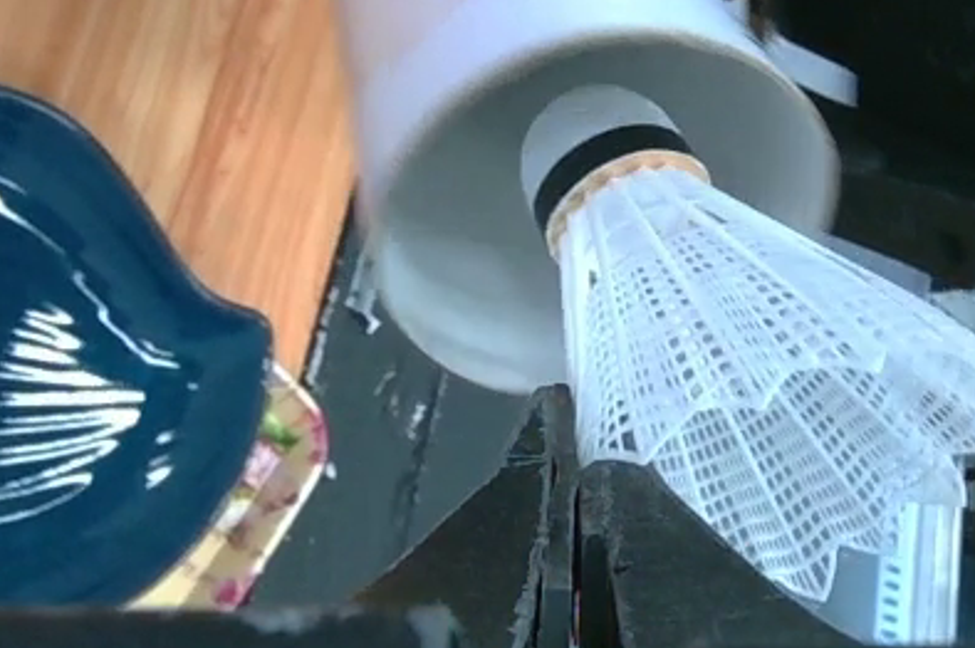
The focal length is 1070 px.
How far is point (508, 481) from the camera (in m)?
0.105
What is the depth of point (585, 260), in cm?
13.6
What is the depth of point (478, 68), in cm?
13.3
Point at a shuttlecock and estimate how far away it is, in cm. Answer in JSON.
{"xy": [780, 379], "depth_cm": 12.5}
